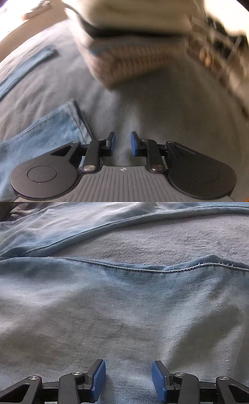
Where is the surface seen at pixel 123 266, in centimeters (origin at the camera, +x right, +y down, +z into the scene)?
(-0.2, -4.3, 23.0)

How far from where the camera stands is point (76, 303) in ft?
0.651

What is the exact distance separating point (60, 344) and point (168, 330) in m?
0.099

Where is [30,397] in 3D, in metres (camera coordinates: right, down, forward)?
(-0.042, 0.040, 0.072)

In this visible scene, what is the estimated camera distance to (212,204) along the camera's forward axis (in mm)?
344

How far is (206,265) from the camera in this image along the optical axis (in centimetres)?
19.1

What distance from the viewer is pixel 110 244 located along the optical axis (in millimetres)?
264

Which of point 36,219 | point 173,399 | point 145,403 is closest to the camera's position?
point 173,399

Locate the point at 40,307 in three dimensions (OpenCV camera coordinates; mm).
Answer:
(-88, 4, 194)

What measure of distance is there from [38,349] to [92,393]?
0.330 ft

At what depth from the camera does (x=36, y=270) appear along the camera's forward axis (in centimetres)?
23.0

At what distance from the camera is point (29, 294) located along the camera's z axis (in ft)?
0.682

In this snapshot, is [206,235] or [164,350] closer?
[164,350]

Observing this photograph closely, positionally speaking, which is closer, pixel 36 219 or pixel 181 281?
pixel 181 281

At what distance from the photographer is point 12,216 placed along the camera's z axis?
16.16 inches

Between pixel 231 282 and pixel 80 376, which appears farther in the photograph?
pixel 231 282

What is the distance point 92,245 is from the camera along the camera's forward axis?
26.7 cm

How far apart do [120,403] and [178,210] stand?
31.6 centimetres

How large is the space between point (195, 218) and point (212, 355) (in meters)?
0.257

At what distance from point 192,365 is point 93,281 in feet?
0.446

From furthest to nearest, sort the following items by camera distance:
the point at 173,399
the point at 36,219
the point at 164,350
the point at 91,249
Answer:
1. the point at 36,219
2. the point at 91,249
3. the point at 164,350
4. the point at 173,399

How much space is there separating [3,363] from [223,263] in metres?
0.249

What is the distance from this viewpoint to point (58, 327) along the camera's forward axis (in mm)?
182
